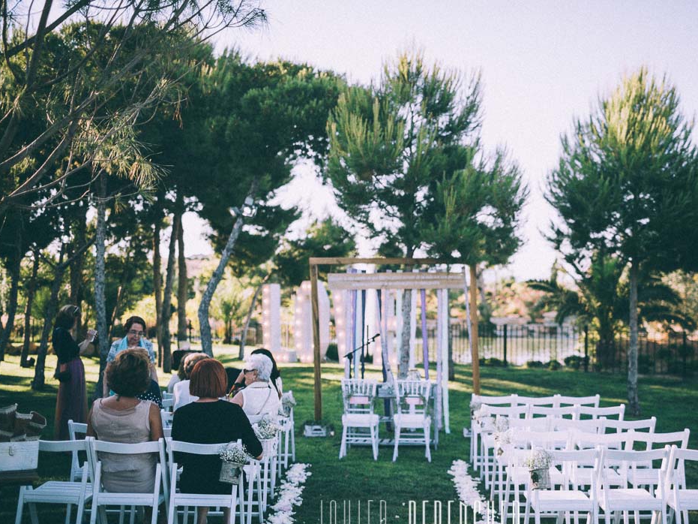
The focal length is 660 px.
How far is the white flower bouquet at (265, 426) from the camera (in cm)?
576.6
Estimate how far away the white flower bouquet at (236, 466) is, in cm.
459.0
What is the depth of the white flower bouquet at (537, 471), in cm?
469.5
